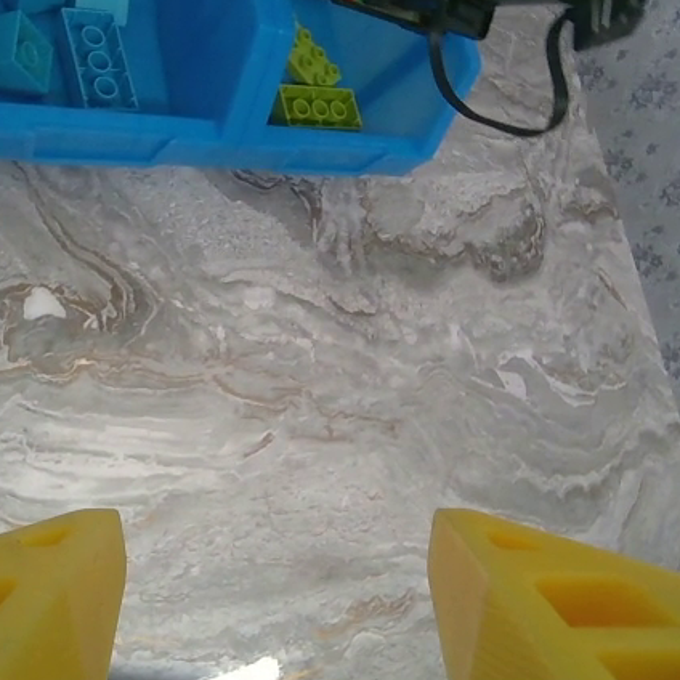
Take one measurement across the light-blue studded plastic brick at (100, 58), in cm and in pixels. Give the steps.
True span: about 3.7 cm
Edges: (61, 68), (123, 53)
Span in the image = sqrt((123 - 61)^2 + (68 - 53)^2) = 64 px
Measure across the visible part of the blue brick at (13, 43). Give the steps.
True span: about 4.1 cm
Edges: (13, 12), (13, 92)
Span in the image = 92 - 12 = 80 px
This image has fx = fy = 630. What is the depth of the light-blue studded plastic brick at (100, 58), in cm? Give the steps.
Depth = focal length * true span / span in the image = 630 * 3.7 / 64 = 36.4 cm
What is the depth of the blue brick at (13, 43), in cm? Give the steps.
Depth = focal length * true span / span in the image = 630 * 4.1 / 80 = 32.3 cm
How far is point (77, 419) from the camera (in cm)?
32.9
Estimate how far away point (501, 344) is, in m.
0.505
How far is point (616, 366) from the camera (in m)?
0.575
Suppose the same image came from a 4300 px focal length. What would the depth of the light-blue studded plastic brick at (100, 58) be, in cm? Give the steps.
Depth = focal length * true span / span in the image = 4300 * 3.7 / 64 = 248.6 cm
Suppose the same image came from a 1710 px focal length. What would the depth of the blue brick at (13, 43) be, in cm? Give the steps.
Depth = focal length * true span / span in the image = 1710 * 4.1 / 80 = 87.6 cm
